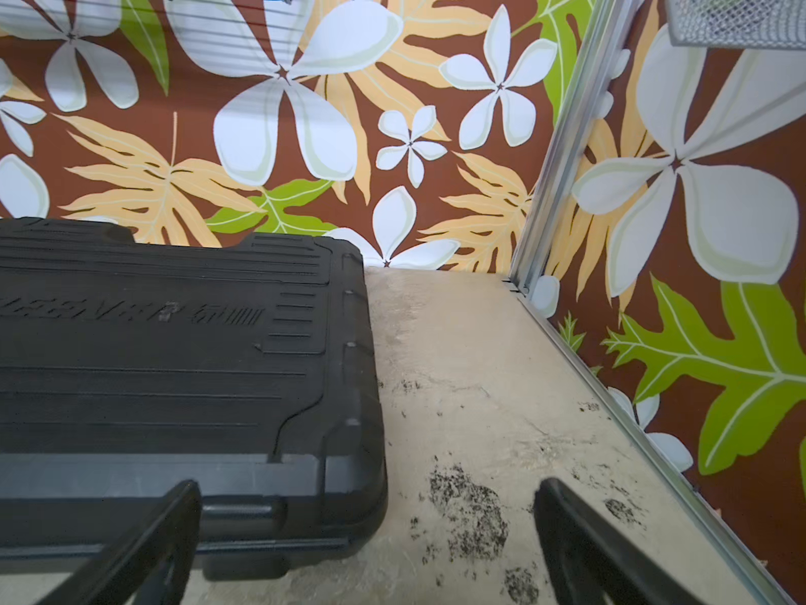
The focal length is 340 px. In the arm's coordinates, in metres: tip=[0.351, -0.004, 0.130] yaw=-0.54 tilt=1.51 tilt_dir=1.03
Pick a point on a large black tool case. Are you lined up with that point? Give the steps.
Large black tool case: at (120, 358)
Spot straight below the gripper: (355, 584)
Gap right in the picture ≈ -0.139 m
Gap up in the picture ≈ 0.096 m
Picture right, in the arm's axes = (cos(yaw), sin(yaw)) = (cos(-0.54), sin(-0.54)) = (0.858, -0.514)
Picture up, in the arm's axes = (-sin(yaw), cos(yaw)) = (0.514, 0.858)
Move = gap right × picture right + gap up × picture up = -0.139 × (0.858, -0.514) + 0.096 × (0.514, 0.858) = (-0.070, 0.154) m
Goal = tip + move = (0.351, -0.004) + (-0.070, 0.154) = (0.281, 0.150) m
Distance to move = √((-0.070)² + 0.154²) = 0.169 m
Lined up (within 0.02 m)? 0.169 ≥ 0.02, so no
